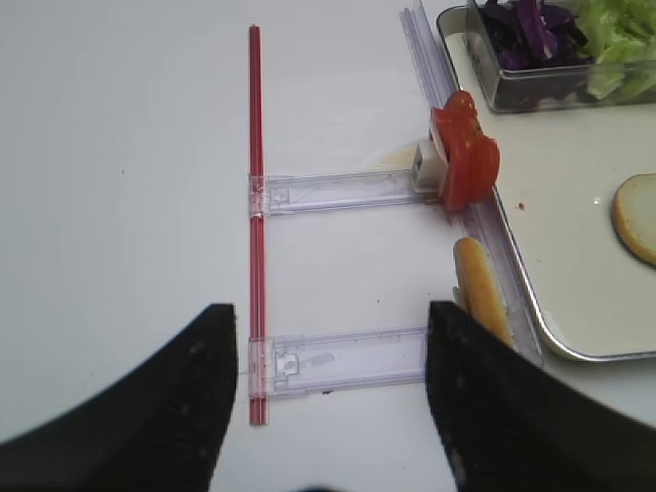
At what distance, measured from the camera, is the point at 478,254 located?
10.63 inches

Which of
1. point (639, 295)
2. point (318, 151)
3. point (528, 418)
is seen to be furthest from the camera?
point (318, 151)

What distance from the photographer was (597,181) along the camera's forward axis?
41.0 centimetres

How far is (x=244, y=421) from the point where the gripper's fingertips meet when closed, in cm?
22.3

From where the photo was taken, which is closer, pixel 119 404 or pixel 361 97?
pixel 119 404

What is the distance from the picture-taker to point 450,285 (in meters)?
0.364

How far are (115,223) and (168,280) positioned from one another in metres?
0.071

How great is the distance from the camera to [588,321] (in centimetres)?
34.6

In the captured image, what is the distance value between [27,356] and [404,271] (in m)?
0.265

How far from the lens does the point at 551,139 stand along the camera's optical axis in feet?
1.431

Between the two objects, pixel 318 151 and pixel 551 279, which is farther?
pixel 318 151

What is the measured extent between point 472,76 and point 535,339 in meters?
0.261

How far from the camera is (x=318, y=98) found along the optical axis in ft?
1.542

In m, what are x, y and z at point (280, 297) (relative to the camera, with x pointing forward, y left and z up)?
(0.359, 0.035, -0.054)

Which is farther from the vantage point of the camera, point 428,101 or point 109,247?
point 428,101

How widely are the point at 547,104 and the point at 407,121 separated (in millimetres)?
126

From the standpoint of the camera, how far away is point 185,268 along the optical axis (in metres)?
0.374

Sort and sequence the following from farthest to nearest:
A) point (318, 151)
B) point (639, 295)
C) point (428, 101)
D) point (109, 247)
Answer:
point (428, 101) > point (318, 151) > point (109, 247) > point (639, 295)

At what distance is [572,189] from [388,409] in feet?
0.761

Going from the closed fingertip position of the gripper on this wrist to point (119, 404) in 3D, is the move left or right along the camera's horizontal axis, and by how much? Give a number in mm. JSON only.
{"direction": "left", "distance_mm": 32}

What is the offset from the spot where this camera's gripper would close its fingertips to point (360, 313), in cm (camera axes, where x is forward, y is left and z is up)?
(23.1, -2.1, -3.6)

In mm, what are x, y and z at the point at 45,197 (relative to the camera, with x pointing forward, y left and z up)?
(413, 231, 20)

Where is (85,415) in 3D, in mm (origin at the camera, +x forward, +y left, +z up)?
(71, 34, -27)

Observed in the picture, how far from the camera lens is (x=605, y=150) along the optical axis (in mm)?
428

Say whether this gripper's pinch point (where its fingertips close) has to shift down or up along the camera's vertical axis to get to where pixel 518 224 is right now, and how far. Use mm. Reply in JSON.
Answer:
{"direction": "up", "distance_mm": 26}

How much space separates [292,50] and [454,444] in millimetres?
466

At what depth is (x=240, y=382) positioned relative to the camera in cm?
32.7
